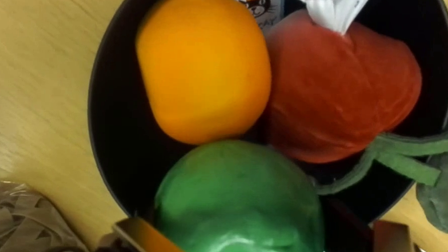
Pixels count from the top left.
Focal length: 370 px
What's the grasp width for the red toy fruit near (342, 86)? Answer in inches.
Approximately 2.6 in
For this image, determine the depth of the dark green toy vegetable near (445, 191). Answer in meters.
Approximately 0.191 m
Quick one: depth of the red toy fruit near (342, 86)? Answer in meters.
Approximately 0.161 m
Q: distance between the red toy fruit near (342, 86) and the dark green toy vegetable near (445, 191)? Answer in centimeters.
Approximately 8.8 cm
